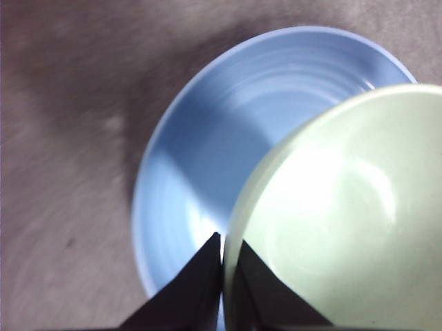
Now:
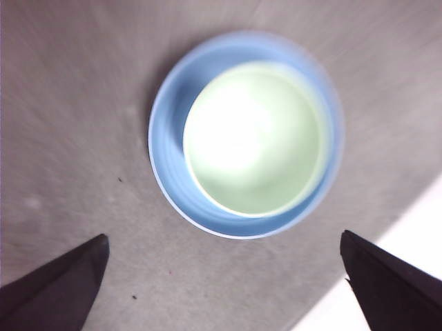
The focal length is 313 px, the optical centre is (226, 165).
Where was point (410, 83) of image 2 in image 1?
out of view
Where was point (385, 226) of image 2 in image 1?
out of view
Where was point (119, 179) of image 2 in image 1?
[70, 242]
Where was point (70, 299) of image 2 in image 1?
on the gripper
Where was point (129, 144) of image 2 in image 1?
[98, 183]
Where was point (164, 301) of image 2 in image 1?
out of view
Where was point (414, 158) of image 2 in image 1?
out of view
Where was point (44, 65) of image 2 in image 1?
out of view
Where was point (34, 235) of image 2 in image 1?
out of view
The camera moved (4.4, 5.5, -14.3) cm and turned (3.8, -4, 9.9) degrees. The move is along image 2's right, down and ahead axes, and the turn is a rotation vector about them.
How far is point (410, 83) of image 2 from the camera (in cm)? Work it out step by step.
In image 1: out of view, so can't triangulate
Depth ≈ 39.2 cm
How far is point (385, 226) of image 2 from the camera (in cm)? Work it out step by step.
In image 1: out of view, so can't triangulate
Depth ≈ 39.6 cm
